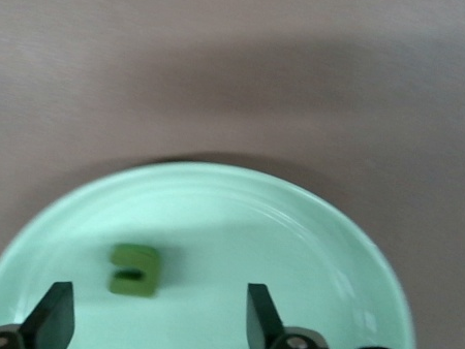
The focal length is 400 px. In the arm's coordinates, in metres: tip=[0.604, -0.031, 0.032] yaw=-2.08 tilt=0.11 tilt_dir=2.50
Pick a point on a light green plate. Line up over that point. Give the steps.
Light green plate: at (227, 227)
Going straight down, the gripper lands at: (164, 275)
Gap right in the picture ~ 0.032 m
Gap up in the picture ~ 0.025 m
Picture right, in the arm's axes = (cos(yaw), sin(yaw)) = (cos(-2.08), sin(-2.08)) = (-0.487, -0.873)
Picture up, in the arm's axes = (-sin(yaw), cos(yaw)) = (0.873, -0.487)
Move = gap right * picture right + gap up * picture up = 0.032 * (-0.487, -0.873) + 0.025 * (0.873, -0.487) = (0.006, -0.040) m
Target = tip + move = (0.604, -0.031) + (0.006, -0.040) = (0.610, -0.071) m
Distance to move = sqrt(0.006**2 + (-0.040)**2) = 0.040 m
Already lined up (within 0.02 m)? 0.040 >= 0.02, so no
